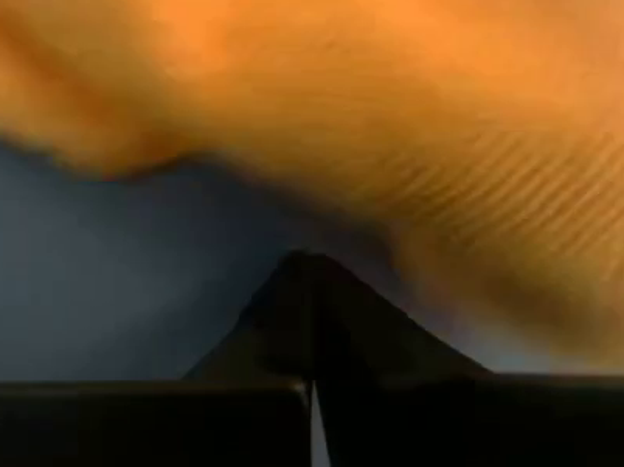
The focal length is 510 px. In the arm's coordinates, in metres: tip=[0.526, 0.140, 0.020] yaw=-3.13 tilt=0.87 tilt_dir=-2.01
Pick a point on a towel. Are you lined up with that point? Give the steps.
Towel: pixel (457, 65)
Spot straight below the gripper: (303, 275)
Gap right in the image ≈ 0.005 m
Gap up in the image ≈ 0.029 m
Image right, in the arm's axes = (cos(yaw), sin(yaw)) = (cos(-3.13), sin(-3.13)) = (-1.000, -0.012)
Image up, in the arm's axes = (-sin(yaw), cos(yaw)) = (0.012, -1.000)
Move = gap right * image right + gap up * image up = 0.005 * (-1.000, -0.012) + 0.029 * (0.012, -1.000) = (-0.005, -0.029) m
New position = tip + move = (0.526, 0.140) + (-0.005, -0.029) = (0.521, 0.111) m
Distance to move = sqrt((-0.005)^2 + (-0.029)^2) = 0.029 m
Lined up (within 0.02 m)? 0.029 >= 0.02, so no
